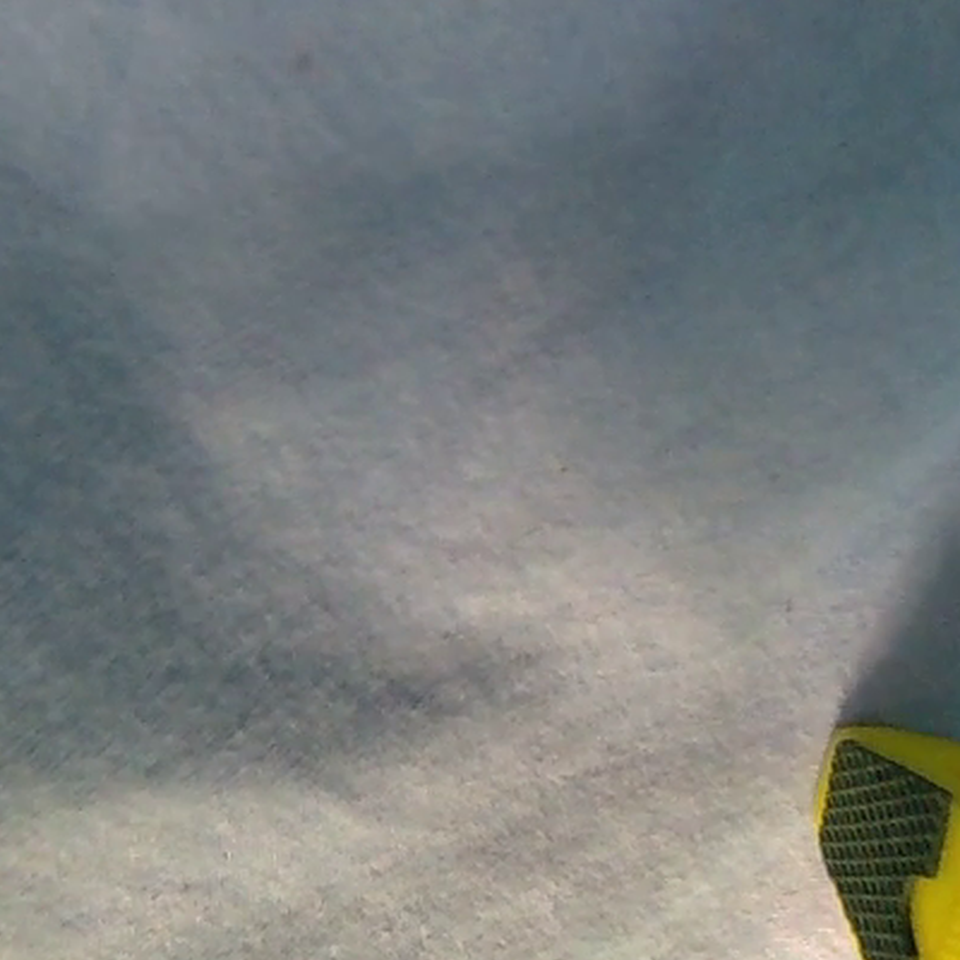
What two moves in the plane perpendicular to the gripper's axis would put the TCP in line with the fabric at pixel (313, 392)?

5 mm left, then 39 mm up

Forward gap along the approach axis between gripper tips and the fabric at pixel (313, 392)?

5 mm

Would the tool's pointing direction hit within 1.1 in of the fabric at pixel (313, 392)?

no

